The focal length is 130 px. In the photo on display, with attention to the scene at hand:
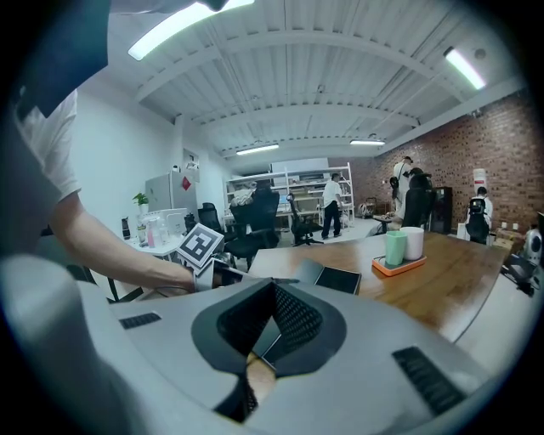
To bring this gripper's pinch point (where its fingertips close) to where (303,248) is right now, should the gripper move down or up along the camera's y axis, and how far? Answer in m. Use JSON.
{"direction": "down", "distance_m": 0.091}

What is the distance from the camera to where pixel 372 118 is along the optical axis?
2090 millimetres

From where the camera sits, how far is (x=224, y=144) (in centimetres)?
323.2

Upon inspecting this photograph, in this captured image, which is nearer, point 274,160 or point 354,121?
point 354,121

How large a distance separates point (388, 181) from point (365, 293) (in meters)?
4.797

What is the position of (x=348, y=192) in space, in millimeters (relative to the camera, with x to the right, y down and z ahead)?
(2298, -709, 3494)

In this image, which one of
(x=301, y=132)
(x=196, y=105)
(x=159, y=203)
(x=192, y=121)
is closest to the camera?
(x=159, y=203)

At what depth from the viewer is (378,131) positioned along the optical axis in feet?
8.353

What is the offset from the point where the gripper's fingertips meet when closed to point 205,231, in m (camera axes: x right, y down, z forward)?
(-0.114, -0.025, 0.111)

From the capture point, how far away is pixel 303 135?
3204 mm

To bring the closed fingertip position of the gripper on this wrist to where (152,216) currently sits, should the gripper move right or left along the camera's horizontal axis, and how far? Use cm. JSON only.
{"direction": "left", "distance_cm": 91.7}

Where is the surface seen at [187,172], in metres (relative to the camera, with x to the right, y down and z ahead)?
(-1.482, -0.774, 1.957)

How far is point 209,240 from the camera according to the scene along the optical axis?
21.0cm

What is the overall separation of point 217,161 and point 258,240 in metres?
2.859

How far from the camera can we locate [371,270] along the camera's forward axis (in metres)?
0.301

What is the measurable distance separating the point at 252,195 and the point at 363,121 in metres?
3.267

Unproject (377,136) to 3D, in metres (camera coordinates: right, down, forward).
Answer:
(3.202, -2.406, 2.833)

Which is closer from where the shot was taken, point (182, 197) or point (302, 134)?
point (182, 197)

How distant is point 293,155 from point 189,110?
295.5 centimetres

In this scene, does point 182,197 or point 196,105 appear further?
point 196,105

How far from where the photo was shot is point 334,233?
9.049 ft

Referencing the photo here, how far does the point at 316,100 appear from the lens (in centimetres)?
182.3

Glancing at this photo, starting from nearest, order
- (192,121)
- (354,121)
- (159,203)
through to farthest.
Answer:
(159,203) → (192,121) → (354,121)

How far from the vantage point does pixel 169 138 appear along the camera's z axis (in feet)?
5.469

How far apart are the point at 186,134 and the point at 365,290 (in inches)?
114.13

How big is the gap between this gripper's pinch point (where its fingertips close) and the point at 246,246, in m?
1.265

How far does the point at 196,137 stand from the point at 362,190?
5.843 metres
